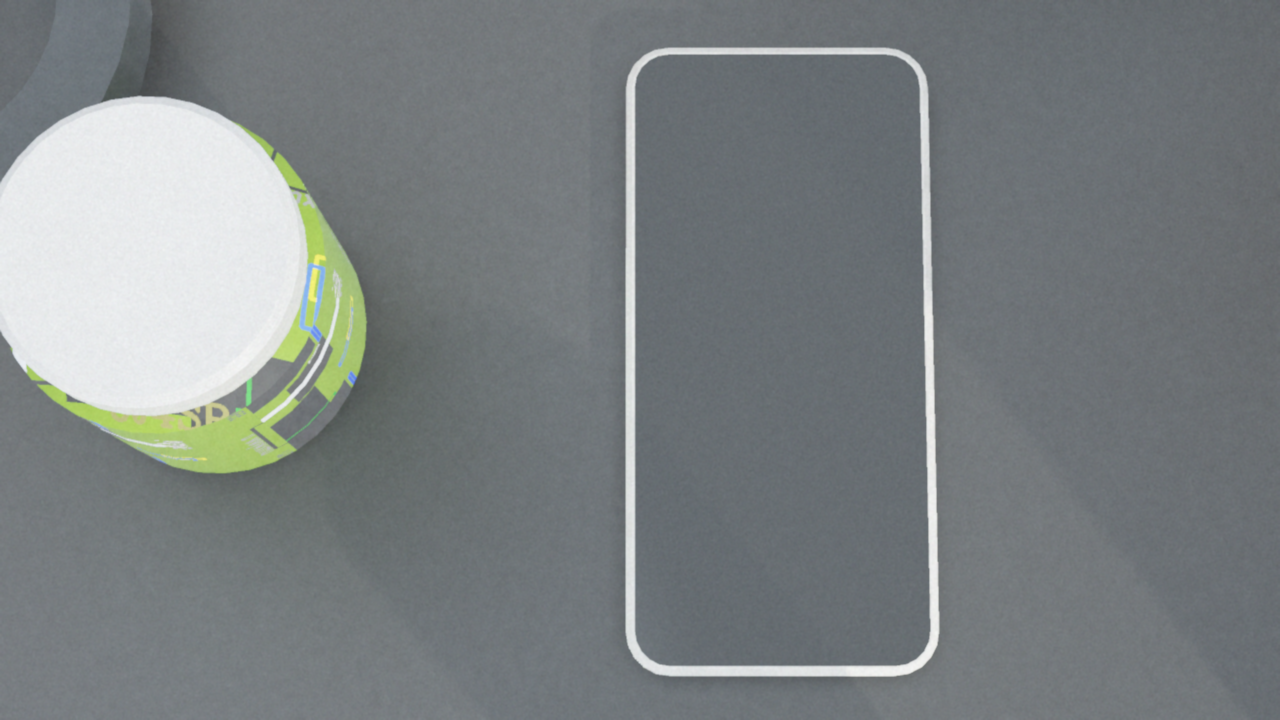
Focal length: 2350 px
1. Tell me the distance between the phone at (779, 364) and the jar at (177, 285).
roughly 15.5 centimetres
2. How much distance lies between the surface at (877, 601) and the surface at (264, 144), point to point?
roughly 17.8 centimetres
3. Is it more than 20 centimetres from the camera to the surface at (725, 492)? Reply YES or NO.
YES
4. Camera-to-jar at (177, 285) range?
roughly 46.9 centimetres
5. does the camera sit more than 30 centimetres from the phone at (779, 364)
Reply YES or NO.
YES
